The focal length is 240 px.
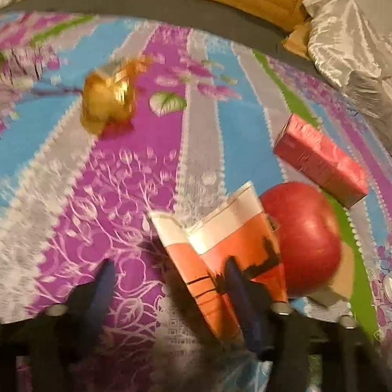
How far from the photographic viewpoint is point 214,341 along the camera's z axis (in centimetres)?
12.1

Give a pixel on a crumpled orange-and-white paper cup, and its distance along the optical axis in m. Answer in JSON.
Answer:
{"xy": [222, 244], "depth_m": 0.140}

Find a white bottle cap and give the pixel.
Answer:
[391, 286]

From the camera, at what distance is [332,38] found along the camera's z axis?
2.643 ft

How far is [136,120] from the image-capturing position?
219 mm

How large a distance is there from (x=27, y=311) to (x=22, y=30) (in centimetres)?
55.6

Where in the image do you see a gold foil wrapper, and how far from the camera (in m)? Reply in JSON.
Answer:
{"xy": [110, 96], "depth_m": 0.189}

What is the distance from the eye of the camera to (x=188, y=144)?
0.221 meters

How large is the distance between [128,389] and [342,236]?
0.815 feet

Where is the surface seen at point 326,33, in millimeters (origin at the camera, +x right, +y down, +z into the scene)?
(663, -794, 814)

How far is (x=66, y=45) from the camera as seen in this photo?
0.926 ft

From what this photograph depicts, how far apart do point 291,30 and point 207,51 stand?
3.982ft

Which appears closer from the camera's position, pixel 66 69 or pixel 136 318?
pixel 136 318

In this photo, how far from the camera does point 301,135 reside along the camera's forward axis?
0.256m

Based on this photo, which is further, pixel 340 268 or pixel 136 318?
pixel 340 268

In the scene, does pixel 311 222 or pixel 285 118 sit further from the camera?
pixel 285 118

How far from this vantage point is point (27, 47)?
255 millimetres

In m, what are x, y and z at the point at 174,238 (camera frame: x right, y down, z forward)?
(-0.011, 0.022, 0.120)

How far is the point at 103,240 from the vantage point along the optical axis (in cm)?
13.7

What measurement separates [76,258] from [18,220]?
0.162ft

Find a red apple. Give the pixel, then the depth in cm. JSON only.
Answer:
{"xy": [302, 237], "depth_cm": 13.4}
